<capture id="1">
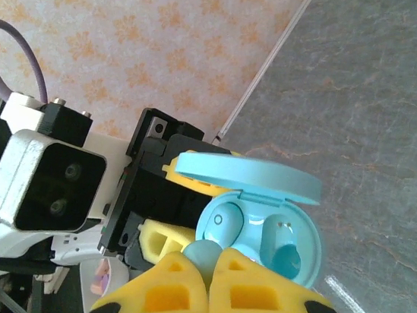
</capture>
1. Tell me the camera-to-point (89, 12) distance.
55.4 centimetres.
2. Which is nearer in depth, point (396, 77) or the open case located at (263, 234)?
The open case located at (263, 234).
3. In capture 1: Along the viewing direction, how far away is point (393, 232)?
37.0 centimetres.
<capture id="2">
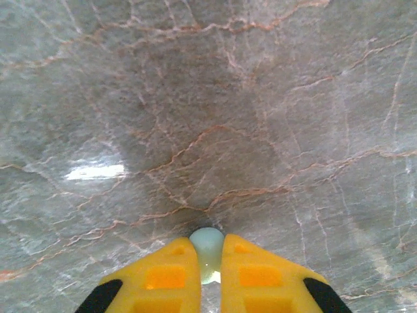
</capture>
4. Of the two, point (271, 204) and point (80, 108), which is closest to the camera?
Point (80, 108).
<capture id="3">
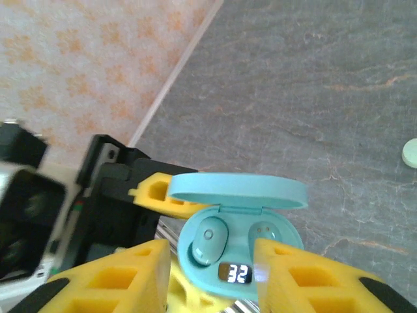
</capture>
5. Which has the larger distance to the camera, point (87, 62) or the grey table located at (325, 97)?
Point (87, 62).
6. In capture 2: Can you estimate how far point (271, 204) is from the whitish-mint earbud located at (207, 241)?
2.7 centimetres.
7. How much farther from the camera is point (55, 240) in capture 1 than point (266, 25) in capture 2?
40.3 centimetres.
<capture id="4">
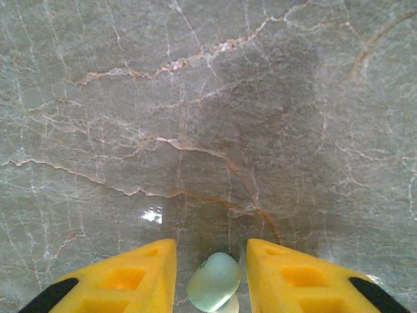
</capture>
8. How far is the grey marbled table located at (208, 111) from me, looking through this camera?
8.3 centimetres.
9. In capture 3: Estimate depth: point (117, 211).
15.5 centimetres.
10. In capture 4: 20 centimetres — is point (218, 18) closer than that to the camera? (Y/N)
Y.
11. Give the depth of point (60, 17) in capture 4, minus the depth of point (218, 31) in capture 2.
2.0 centimetres.
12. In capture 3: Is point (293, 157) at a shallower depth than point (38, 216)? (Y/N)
N.
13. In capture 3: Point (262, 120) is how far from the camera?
49.9 centimetres.
